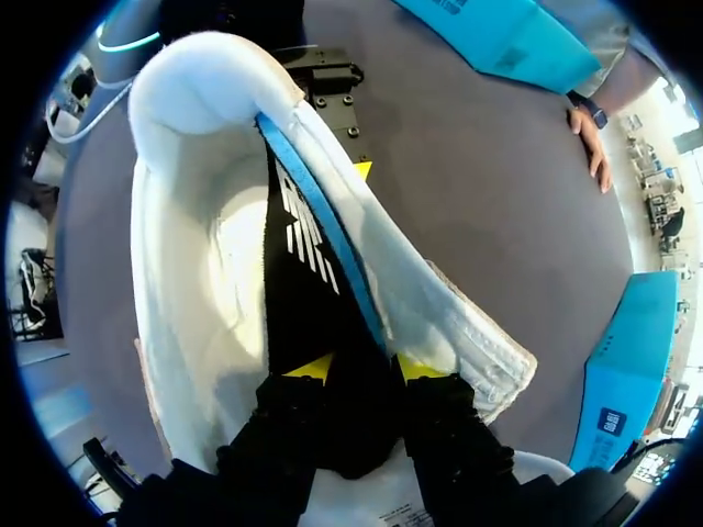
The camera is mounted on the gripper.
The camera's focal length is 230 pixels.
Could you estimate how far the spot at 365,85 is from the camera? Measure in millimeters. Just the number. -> 156
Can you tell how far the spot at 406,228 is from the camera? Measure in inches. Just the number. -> 6.0
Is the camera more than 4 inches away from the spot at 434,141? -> yep
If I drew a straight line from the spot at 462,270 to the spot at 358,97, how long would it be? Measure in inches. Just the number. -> 6.5
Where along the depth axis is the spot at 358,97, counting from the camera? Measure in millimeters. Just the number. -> 154
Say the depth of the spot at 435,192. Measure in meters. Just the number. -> 0.159
